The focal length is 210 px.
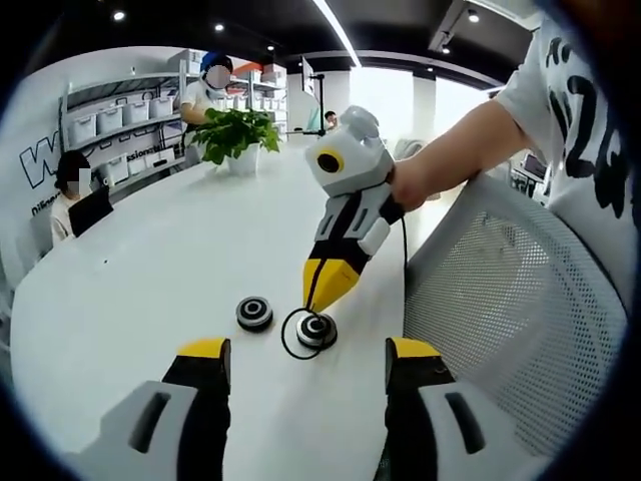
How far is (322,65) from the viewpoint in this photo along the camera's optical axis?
13.359ft

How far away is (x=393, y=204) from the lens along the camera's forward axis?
0.637 feet

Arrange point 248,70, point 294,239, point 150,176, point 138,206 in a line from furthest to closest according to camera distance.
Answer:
point 248,70 → point 150,176 → point 138,206 → point 294,239

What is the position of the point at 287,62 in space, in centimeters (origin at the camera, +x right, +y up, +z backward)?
(-71.8, 451.6, -382.4)

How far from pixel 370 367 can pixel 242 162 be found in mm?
828

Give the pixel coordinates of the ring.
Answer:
(284,340)

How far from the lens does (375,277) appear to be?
0.301m

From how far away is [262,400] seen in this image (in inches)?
6.05

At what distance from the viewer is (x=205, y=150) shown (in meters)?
0.708

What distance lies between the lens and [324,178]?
0.214m

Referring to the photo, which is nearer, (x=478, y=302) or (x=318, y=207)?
(x=478, y=302)

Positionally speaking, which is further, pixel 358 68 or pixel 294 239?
pixel 358 68

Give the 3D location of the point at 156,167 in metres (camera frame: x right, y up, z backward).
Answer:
(-1.702, 0.808, -1.679)

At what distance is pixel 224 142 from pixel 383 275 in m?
0.738

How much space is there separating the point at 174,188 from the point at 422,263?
0.914m

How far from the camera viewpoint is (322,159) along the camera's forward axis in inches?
7.63

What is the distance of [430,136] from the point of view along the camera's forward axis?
4.208 meters

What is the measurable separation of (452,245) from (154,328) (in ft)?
1.376
